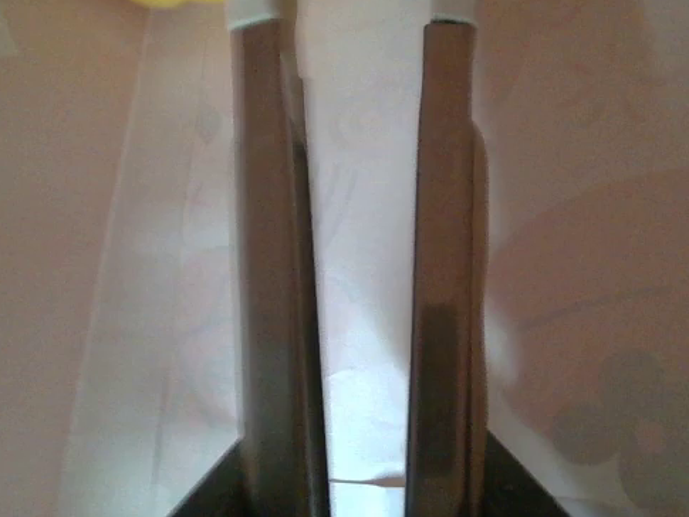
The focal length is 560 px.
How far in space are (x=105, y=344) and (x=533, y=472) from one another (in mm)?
178

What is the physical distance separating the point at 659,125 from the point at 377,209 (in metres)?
0.085

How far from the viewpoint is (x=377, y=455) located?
19.2 centimetres

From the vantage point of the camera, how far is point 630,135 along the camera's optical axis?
0.151m

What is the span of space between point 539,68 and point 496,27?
1.8 cm

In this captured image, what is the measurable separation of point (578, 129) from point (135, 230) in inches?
6.55

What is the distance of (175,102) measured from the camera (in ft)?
0.679

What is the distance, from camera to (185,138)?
0.207m

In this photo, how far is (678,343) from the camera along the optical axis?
0.151 m

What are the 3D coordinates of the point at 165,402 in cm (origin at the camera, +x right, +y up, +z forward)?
(-7.4, -6.0, 22.9)

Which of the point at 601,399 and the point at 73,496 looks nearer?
the point at 601,399

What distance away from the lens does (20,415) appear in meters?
0.268

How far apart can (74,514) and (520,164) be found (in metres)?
0.254

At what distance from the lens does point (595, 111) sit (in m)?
0.153

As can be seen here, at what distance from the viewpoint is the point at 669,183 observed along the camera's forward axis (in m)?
0.148

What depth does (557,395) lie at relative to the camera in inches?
6.52

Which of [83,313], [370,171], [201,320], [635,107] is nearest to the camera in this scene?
[635,107]

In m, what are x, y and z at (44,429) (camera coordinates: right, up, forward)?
(-0.143, -0.082, 0.262)

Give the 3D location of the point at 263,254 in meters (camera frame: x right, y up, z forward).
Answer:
(-0.010, 0.000, 0.069)

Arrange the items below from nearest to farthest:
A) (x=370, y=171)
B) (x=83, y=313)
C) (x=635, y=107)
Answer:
(x=635, y=107)
(x=370, y=171)
(x=83, y=313)

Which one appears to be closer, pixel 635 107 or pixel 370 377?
pixel 635 107

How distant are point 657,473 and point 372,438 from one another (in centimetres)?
8.8

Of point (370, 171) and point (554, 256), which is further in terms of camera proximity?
point (370, 171)
